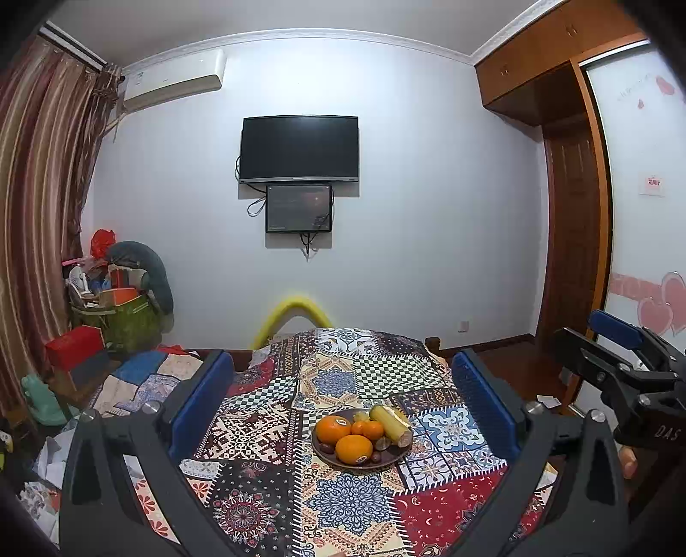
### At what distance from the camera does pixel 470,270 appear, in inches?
71.6in.

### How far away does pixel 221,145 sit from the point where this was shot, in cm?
About 142.4cm from the camera.

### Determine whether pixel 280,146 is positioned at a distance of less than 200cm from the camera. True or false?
True

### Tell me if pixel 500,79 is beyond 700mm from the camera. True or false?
True

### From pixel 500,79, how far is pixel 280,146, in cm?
~169.4cm

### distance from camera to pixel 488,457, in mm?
It's 364mm away.

